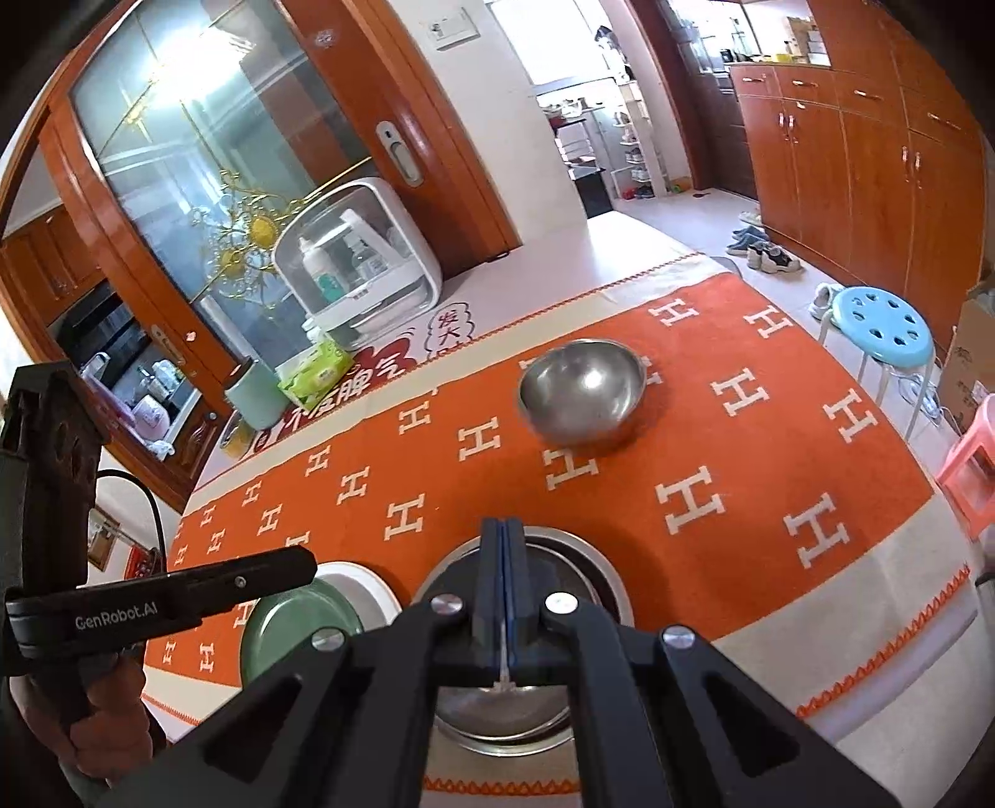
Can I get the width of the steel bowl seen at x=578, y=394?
~10.6 centimeters
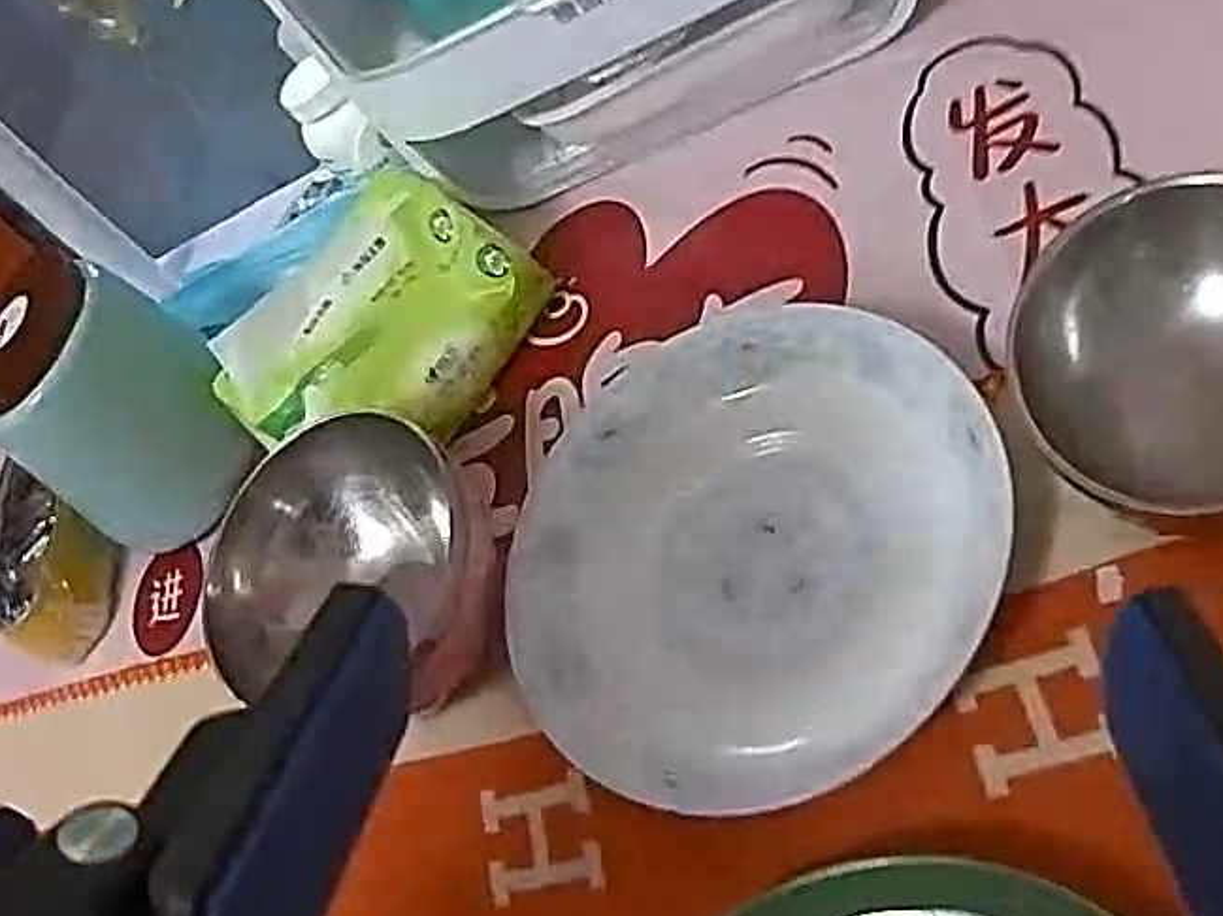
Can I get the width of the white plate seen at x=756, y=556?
~17.7 centimeters
